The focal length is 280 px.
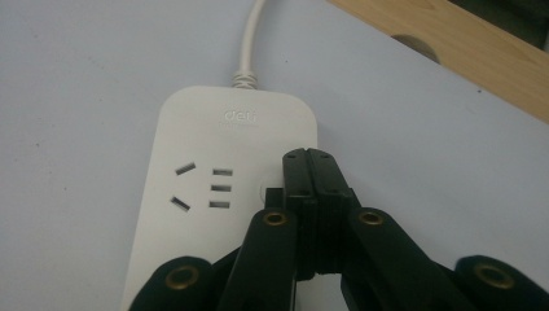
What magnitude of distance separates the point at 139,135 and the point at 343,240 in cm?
11.9

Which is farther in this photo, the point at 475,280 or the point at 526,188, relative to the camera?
the point at 526,188

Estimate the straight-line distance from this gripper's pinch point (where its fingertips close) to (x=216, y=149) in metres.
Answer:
0.03

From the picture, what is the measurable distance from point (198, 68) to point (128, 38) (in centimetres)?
4.7

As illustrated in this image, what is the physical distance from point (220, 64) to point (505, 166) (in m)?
0.18

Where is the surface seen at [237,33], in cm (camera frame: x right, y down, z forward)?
(-2.4, -7.9, 18.1)

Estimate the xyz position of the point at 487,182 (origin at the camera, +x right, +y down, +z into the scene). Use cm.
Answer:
(12.5, 1.6, 16.4)

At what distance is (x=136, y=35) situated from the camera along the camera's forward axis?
0.17 m

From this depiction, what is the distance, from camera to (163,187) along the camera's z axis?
0.11 meters

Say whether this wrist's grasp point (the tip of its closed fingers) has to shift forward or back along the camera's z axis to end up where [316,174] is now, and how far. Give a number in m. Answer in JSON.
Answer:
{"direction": "back", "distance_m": 0.029}

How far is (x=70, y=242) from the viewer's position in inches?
4.86

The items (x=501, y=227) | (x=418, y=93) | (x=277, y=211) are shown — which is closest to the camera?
(x=277, y=211)

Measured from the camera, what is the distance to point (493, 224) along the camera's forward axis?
15.4 centimetres

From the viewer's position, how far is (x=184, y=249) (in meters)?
0.10

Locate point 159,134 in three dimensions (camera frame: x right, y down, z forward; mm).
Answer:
(-47, -9, 115)

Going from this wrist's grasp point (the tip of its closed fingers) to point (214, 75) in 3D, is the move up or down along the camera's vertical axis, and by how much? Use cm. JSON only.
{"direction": "up", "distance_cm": 5.3}

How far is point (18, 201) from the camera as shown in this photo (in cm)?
12.7

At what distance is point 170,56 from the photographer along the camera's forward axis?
0.549ft

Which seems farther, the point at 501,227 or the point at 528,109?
the point at 528,109

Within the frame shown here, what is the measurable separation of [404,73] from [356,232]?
0.516 feet

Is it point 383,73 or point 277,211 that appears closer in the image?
point 277,211

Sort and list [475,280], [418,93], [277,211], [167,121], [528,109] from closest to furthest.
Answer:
1. [475,280]
2. [277,211]
3. [167,121]
4. [418,93]
5. [528,109]

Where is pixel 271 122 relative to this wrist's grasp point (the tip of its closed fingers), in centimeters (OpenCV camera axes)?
(-1.0, -2.1, 1.1)

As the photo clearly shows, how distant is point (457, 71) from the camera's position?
21.8 cm

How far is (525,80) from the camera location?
0.22m

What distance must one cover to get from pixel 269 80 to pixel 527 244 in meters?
0.17

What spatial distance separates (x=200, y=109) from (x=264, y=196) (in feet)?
0.15
